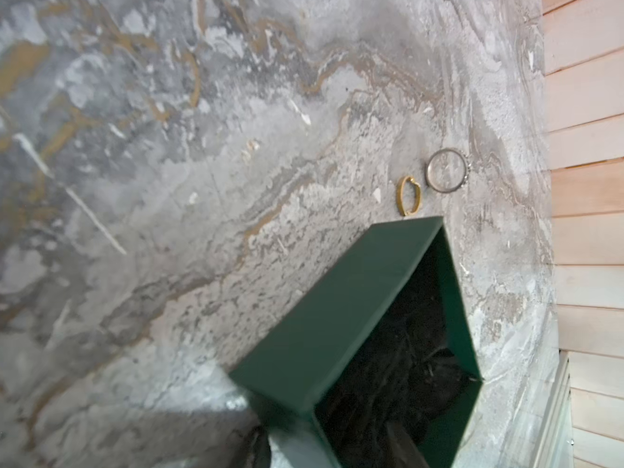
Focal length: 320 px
Please report the distance between the fingertips and the green box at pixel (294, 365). Round it.
around 3 cm
